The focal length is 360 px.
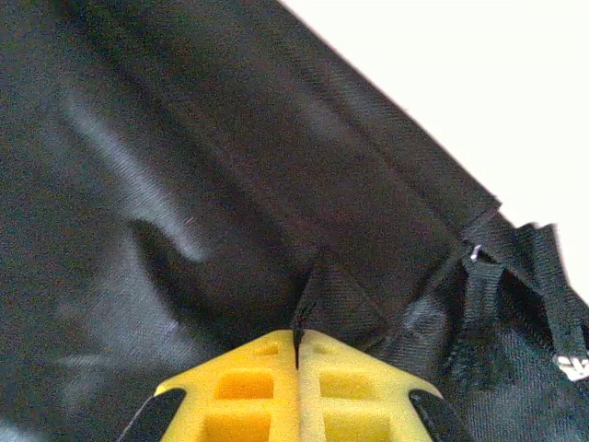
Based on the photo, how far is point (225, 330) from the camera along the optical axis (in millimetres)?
118

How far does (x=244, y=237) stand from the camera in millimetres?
120

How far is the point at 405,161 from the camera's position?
129mm

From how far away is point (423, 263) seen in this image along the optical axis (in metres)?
0.126

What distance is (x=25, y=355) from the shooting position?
0.381ft

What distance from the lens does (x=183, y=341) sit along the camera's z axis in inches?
4.49

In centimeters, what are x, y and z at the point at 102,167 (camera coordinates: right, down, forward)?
(-6.2, -1.7, 11.8)

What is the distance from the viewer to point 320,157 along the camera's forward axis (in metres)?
0.126

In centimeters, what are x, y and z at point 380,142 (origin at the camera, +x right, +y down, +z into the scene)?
(3.2, -2.7, 12.8)

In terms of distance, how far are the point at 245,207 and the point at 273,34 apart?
0.208ft

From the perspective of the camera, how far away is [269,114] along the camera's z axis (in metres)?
0.126

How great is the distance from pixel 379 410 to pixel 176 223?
0.083 meters

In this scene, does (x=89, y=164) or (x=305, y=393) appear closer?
(x=305, y=393)

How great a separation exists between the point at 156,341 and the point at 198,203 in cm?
4.6

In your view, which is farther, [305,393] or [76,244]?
[76,244]

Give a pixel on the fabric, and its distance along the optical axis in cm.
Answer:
(308, 295), 12.1 cm

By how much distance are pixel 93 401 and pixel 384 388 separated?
3.92 inches

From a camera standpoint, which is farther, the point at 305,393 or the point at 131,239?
the point at 131,239

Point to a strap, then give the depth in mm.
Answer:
[543,277], 124 mm
